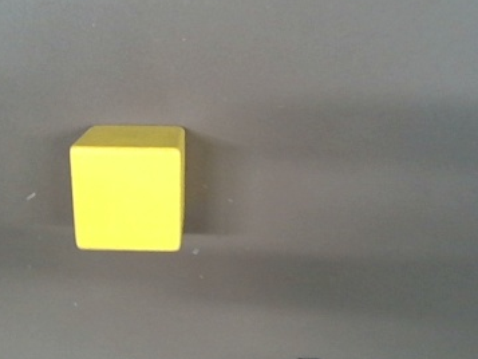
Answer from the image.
Measured side to side, is the block at pixel (127, 168) larger than 10 centimeters?
Answer:
No.
